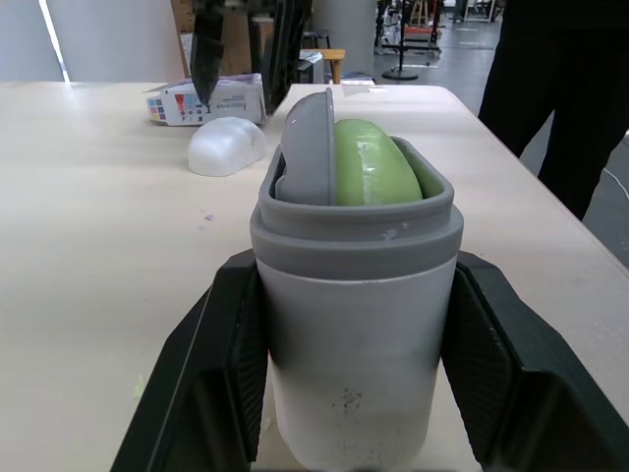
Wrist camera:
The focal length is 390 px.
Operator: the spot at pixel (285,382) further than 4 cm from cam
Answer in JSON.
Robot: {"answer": true}
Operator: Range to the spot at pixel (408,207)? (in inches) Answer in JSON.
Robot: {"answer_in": 2.5}
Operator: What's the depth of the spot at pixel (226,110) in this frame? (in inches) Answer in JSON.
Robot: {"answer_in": 14.7}
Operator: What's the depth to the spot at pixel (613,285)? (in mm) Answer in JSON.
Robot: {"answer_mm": 185}
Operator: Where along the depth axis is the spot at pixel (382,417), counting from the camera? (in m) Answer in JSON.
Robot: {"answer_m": 0.080}
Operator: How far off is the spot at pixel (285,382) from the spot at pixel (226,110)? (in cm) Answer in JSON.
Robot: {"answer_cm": 33.7}
